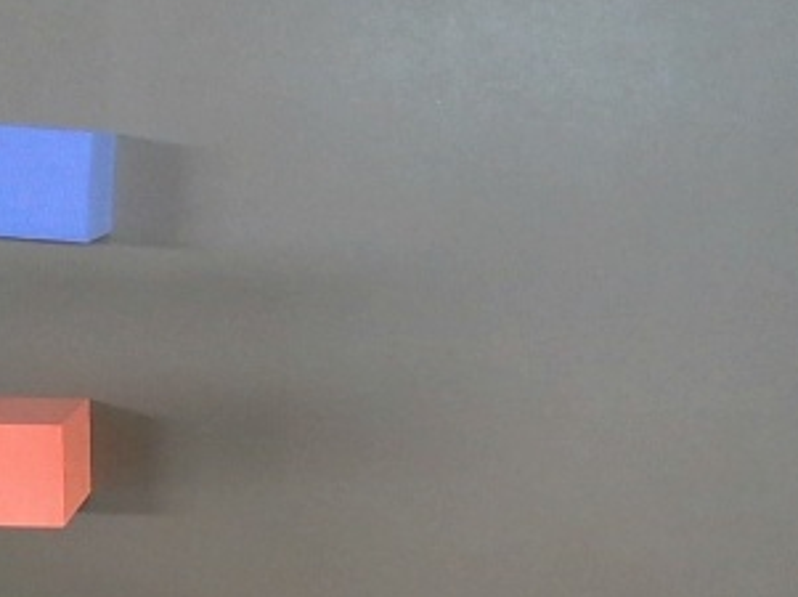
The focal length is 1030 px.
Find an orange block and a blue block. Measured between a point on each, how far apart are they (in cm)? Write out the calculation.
Orange block: at (19, 449), depth ≈ 57.4 cm
Blue block: at (43, 179), depth ≈ 55.2 cm
Offset in the image plane ≈ 15.1 cm
Depth offset = 57.4 − 55.2 = 2.2 cm
Distance = √(offset in the image plane² + depth offset²) = √(15.1² + 2.2²) = 15.3 cm
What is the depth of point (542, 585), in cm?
65.2
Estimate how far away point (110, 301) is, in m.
0.62
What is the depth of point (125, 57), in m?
0.60
